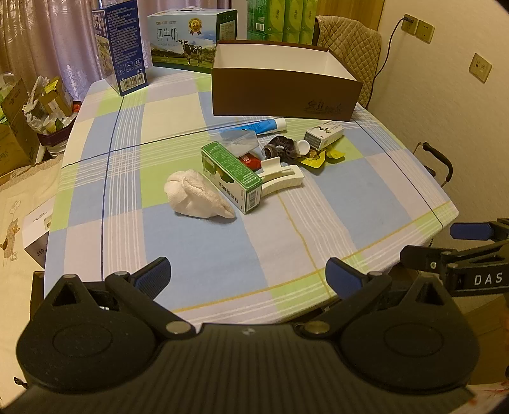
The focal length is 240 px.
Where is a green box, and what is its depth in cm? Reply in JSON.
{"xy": [228, 174], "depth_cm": 33.4}
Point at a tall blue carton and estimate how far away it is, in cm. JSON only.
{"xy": [115, 23], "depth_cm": 40.2}
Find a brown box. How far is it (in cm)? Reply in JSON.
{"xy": [257, 78], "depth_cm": 44.7}
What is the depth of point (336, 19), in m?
0.712
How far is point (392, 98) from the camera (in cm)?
92.9
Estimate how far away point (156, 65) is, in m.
0.702
